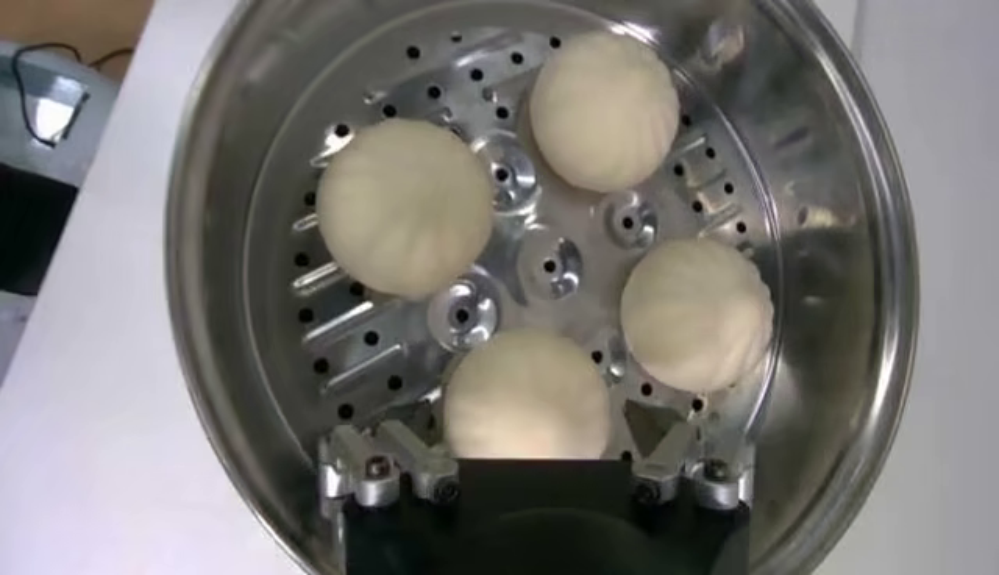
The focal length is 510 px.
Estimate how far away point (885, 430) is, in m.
0.210
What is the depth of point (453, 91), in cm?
25.6
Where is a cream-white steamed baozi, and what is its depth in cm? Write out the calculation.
Location: (403, 199)
Edge pixels: (343, 268), (465, 146)
Size in pixels = sqrt((465 - 343)^2 + (268 - 146)^2) = 173 px
Actual size: about 7.0 cm
Depth = focal length * actual size / size in pixels = 510 * 7.0 / 173 = 20.6 cm
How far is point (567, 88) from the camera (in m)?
0.233
